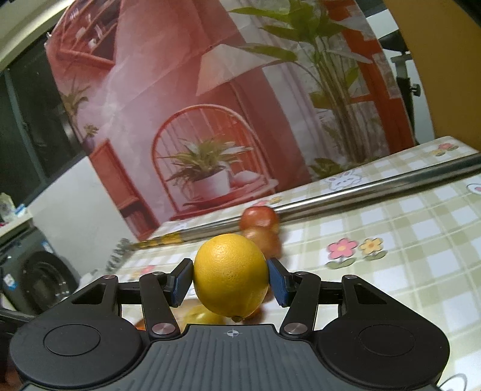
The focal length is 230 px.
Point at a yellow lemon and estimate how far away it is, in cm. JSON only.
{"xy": [231, 275], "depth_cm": 11.6}
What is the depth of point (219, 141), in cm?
73.5
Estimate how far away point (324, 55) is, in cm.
50.8
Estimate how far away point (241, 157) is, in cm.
74.4
